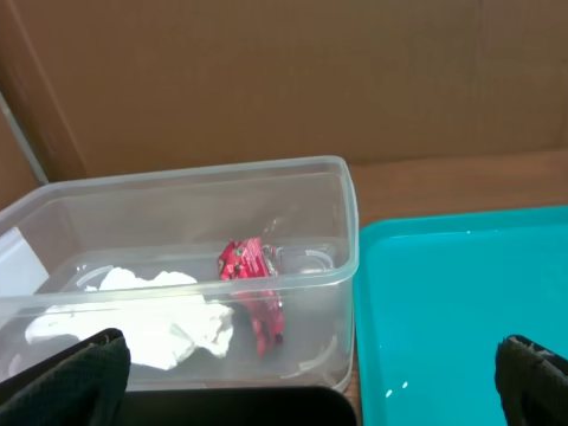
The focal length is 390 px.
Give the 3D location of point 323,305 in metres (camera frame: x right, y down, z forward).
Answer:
(0.025, 0.058, 0.239)

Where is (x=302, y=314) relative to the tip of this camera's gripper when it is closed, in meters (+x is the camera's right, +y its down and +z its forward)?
(0.005, 0.031, 0.152)

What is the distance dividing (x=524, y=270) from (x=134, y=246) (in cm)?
40.7

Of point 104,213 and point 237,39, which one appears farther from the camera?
point 237,39

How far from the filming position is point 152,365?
295 mm

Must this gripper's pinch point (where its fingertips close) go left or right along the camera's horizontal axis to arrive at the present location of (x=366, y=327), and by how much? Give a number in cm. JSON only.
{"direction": "right", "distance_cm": 6.0}

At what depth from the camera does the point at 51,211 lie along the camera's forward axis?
1.354 ft

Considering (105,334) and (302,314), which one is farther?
(302,314)

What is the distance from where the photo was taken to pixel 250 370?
0.953ft

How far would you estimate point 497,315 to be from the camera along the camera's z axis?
11.78 inches

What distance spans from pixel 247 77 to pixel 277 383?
439 mm

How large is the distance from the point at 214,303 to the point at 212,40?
1.431 ft

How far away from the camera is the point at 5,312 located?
25.8 cm

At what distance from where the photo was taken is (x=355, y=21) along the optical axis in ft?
1.668

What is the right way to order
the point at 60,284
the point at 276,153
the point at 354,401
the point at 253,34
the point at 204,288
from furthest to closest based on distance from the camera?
the point at 276,153, the point at 253,34, the point at 60,284, the point at 354,401, the point at 204,288

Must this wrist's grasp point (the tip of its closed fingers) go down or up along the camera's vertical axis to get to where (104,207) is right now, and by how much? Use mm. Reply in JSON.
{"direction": "up", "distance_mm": 40}

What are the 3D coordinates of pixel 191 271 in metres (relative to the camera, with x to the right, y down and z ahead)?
(-0.098, 0.062, 0.418)

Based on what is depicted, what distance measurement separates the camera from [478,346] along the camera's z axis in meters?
0.278

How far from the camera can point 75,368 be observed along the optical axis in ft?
0.254

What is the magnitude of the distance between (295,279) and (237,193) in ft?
0.626

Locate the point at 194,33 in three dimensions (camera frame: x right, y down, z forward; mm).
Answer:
(-125, -253, 553)

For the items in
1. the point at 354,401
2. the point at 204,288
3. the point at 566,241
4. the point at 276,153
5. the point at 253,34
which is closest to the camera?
the point at 204,288

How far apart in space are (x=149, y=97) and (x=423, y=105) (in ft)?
1.381

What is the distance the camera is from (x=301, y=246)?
0.416 meters

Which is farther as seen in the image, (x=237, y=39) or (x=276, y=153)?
(x=276, y=153)

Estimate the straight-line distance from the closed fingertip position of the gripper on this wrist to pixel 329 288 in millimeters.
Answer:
127

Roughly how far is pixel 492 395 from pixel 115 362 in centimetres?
24.9
